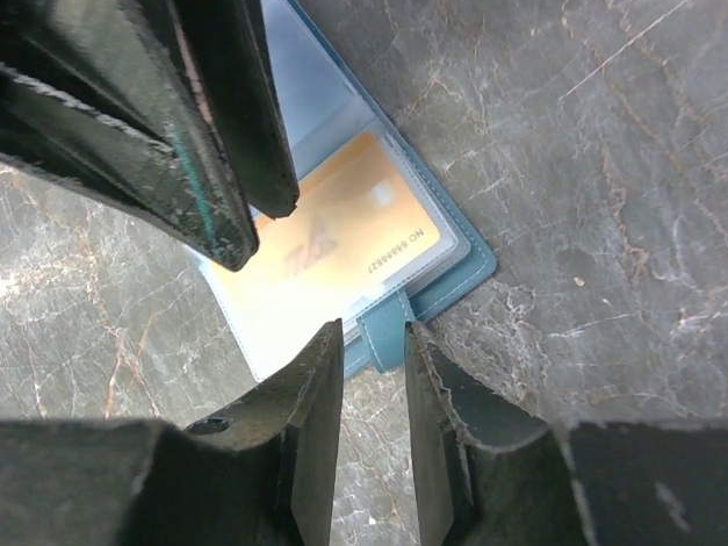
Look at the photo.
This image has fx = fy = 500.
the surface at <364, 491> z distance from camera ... 20.9 centimeters
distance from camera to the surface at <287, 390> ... 9.1 centimeters
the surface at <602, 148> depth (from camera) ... 18.0 centimeters
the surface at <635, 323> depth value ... 17.9 centimeters
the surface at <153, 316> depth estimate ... 23.3 centimeters
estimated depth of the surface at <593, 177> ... 18.1 centimeters
